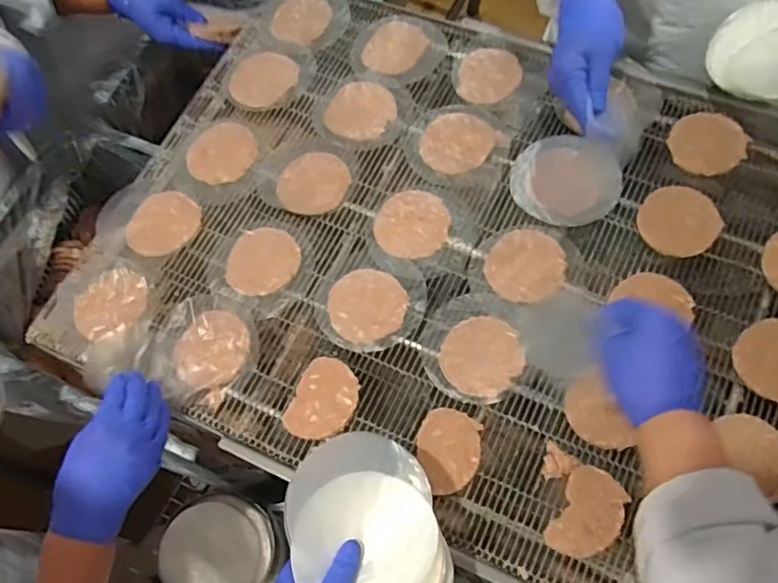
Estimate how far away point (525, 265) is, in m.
0.646
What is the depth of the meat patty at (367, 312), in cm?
64.7
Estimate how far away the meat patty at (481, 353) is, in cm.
61.7
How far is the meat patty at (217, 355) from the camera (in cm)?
63.9
